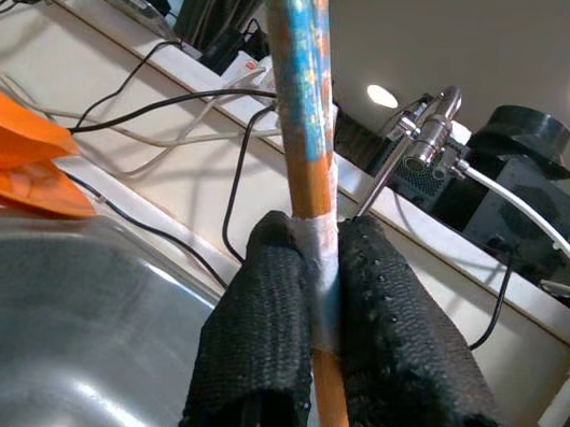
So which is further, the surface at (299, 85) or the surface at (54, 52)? The surface at (54, 52).
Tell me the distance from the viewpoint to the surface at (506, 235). 60.8 centimetres.
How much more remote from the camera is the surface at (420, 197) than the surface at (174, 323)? 16.6 centimetres.
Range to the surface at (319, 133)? 7.3 centimetres.
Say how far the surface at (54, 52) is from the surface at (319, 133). 68.0 centimetres.
